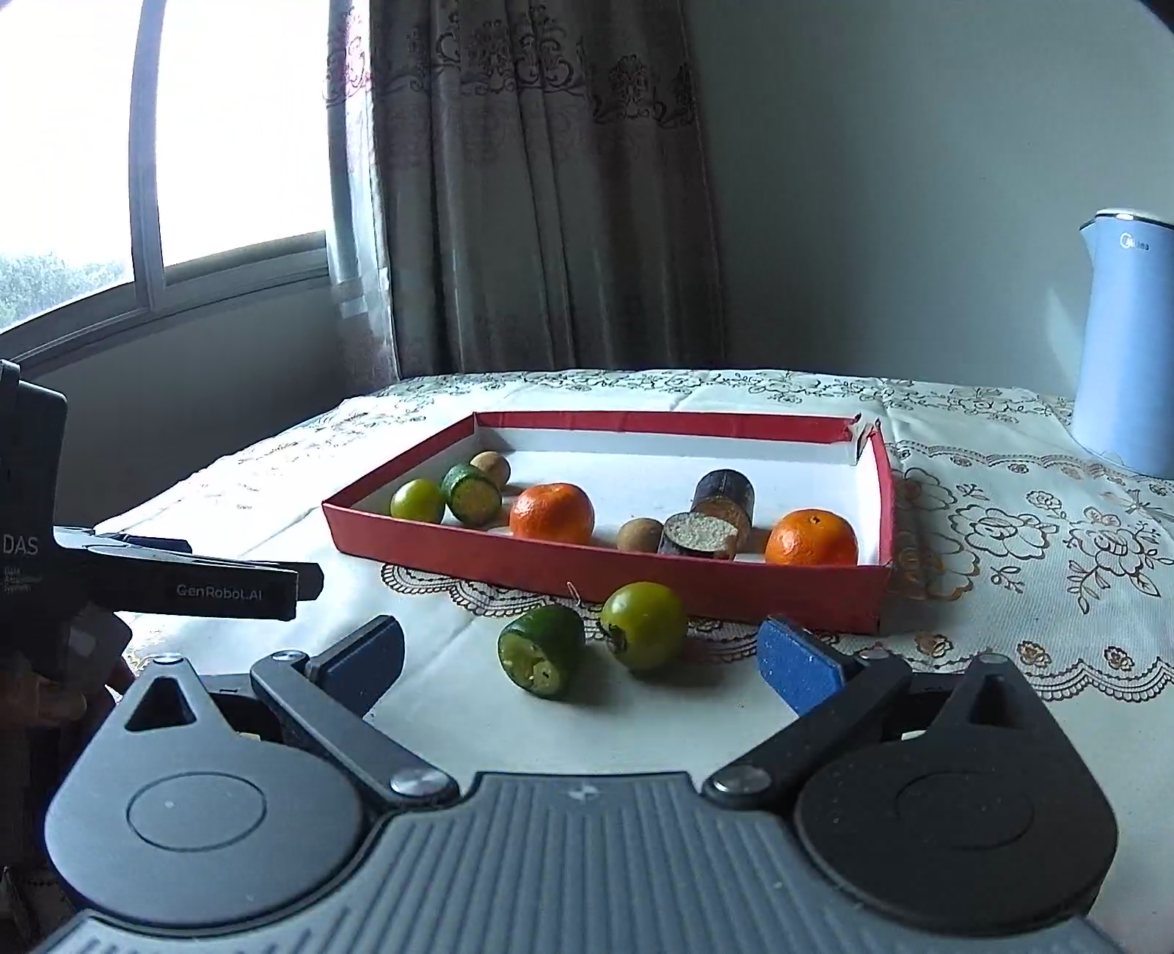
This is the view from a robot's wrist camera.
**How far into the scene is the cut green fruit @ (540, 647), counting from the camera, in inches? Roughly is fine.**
8 in

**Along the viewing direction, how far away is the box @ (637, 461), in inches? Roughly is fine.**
16 in

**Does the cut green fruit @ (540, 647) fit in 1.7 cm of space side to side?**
no

